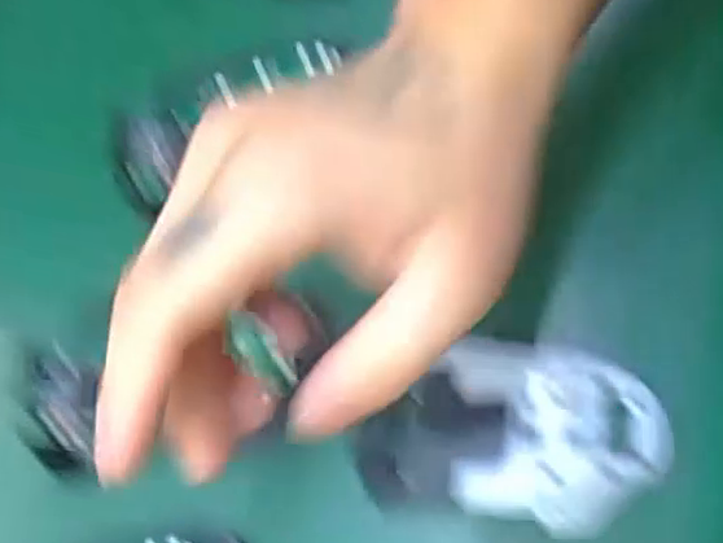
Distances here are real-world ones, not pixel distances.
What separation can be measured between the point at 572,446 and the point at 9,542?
0.713 ft

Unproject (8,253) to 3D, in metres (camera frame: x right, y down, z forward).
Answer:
(-0.143, -0.005, 0.372)

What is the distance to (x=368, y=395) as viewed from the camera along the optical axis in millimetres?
211

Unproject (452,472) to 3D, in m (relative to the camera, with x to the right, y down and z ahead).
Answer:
(0.032, 0.071, 0.277)

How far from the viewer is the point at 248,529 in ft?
1.028

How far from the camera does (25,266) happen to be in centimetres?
37.0

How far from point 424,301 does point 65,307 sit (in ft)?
0.685

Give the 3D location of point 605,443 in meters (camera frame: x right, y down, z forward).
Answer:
(0.089, 0.062, 0.279)

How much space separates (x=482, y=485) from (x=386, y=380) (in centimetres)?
8.7

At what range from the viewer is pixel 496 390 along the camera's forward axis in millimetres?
285

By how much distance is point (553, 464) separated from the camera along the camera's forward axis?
27.3 cm

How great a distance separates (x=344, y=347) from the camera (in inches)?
8.36

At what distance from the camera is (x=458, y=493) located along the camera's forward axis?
275mm

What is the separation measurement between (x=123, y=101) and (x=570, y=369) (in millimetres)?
220

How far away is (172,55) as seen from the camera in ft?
1.247

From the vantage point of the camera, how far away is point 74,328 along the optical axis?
0.356 metres
